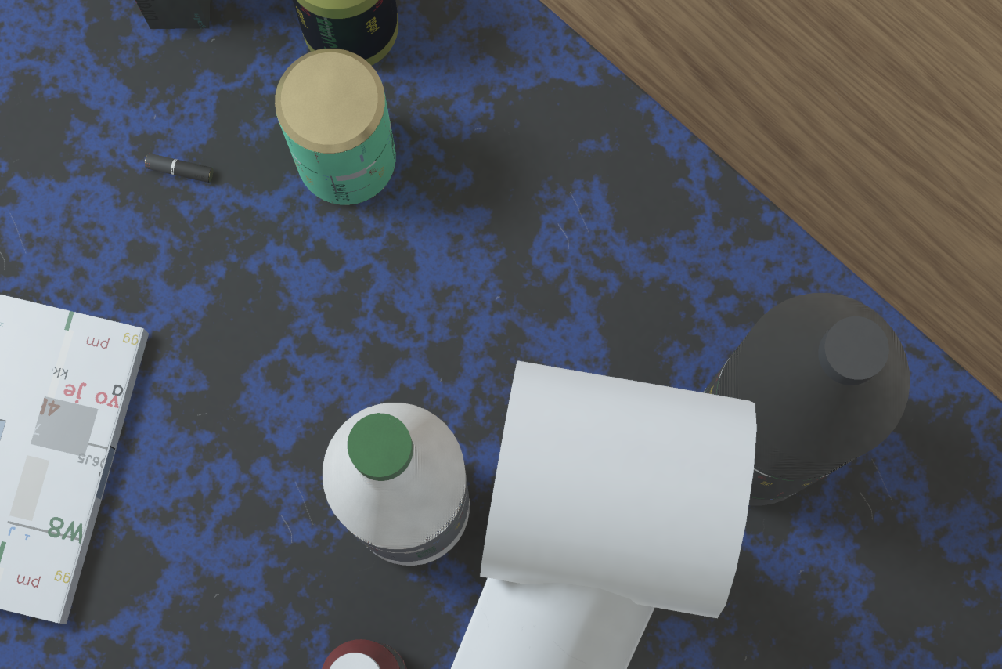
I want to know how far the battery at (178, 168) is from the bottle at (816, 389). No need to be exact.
Around 19 inches
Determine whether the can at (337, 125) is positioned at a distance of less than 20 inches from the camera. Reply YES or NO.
NO
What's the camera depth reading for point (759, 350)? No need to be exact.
Around 33 inches
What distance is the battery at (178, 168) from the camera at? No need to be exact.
Around 43 inches
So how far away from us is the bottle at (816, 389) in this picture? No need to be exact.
Around 32 inches
